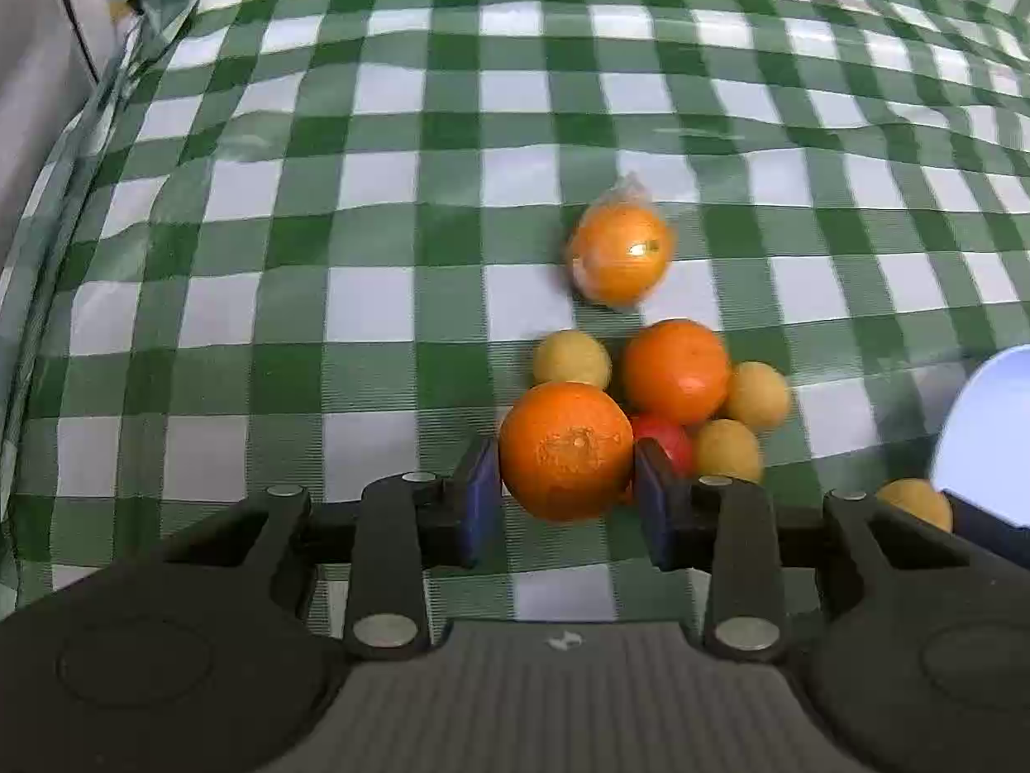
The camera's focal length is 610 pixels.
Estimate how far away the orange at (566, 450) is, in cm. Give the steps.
Real size ~ 3.5 cm
Edges: (560, 382), (573, 521)
Size in the image = sqrt((573 - 560)**2 + (521 - 382)**2) = 140 px
Distance = focal length * real size / size in the image = 610 * 3.5 / 140 = 15.2 cm
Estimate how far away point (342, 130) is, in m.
0.259
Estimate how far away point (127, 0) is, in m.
0.256
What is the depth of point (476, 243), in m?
0.242
